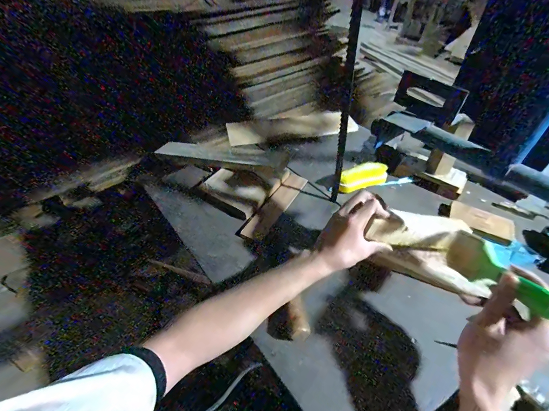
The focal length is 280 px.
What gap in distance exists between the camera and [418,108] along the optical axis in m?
0.883

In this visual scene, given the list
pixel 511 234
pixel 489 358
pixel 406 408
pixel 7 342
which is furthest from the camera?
pixel 511 234

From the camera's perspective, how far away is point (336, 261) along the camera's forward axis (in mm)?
429

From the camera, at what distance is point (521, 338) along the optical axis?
0.293 meters

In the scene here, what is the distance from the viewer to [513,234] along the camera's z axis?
0.552m

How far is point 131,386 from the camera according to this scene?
0.992 feet

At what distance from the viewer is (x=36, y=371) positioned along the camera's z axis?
0.915ft

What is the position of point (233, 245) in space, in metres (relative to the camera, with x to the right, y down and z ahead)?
(-0.080, 0.078, 0.554)

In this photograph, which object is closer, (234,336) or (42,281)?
(42,281)

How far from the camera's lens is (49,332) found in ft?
0.914

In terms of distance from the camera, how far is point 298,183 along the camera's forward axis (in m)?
0.674

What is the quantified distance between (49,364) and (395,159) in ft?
2.546

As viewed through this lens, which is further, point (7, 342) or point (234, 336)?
point (234, 336)

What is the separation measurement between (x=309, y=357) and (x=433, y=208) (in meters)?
0.446

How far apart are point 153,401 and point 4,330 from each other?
0.542 feet

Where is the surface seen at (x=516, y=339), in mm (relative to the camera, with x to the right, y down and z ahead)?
(253, 140, 294)

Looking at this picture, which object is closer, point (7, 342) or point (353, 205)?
point (7, 342)

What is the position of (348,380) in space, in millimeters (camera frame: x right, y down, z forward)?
(105, 249, 400)

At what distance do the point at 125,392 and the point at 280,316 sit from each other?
21.7 cm

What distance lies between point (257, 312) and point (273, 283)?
4.9cm

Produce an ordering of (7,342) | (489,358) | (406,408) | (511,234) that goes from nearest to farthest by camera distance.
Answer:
(7,342) < (489,358) < (406,408) < (511,234)

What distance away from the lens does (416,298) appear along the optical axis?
48.5 centimetres

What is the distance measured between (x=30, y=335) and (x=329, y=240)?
36.5 centimetres
